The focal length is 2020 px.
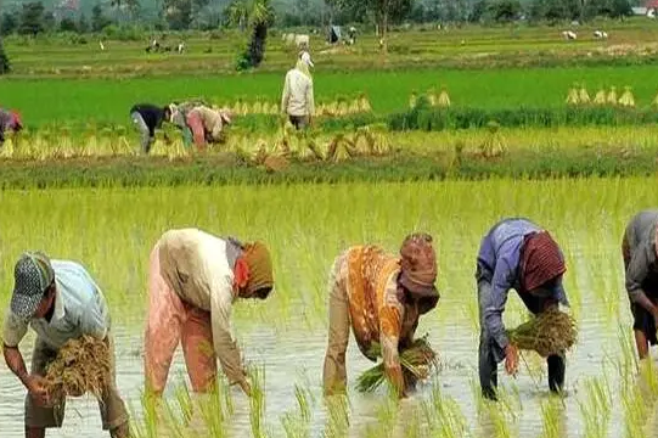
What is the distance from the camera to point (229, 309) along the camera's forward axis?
8.99 metres

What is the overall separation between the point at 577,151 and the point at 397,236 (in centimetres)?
560

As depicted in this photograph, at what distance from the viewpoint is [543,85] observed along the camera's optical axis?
114 ft

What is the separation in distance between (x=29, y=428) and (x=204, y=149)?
13041 millimetres

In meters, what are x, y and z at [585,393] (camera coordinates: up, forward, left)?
(-0.82, 9.54, -1.21)

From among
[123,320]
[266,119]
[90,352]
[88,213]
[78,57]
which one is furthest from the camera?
[78,57]

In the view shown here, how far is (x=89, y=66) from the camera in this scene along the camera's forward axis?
53.6 meters

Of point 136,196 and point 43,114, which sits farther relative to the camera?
point 43,114

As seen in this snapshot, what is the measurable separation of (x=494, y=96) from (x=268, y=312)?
19.8m

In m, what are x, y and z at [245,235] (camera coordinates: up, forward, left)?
(-0.12, 15.40, 0.64)

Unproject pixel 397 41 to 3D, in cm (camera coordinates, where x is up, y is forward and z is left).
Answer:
(584, 6631, -225)

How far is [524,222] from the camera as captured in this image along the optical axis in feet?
30.8

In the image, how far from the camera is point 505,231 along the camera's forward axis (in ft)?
30.4

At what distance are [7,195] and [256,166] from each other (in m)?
2.47

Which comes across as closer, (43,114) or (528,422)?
(528,422)

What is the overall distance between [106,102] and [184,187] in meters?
15.6

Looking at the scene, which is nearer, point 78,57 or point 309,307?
point 309,307

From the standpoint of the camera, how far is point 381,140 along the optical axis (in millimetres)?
20934

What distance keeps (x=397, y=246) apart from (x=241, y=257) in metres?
5.95

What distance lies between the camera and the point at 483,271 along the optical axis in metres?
9.31

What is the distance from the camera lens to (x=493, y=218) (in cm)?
1631

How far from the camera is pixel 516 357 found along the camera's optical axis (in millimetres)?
9102

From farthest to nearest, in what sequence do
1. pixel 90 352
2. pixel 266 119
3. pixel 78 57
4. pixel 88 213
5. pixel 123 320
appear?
pixel 78 57
pixel 266 119
pixel 88 213
pixel 123 320
pixel 90 352
